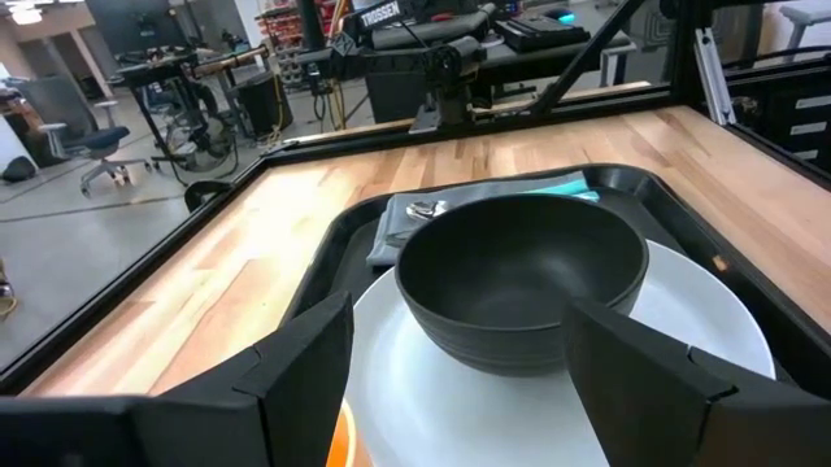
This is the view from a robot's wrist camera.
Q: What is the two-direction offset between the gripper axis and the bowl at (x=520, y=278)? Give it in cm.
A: 6.9 centimeters right and 8.9 centimeters down
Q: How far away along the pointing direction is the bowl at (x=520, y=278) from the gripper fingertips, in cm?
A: 20.7 centimeters
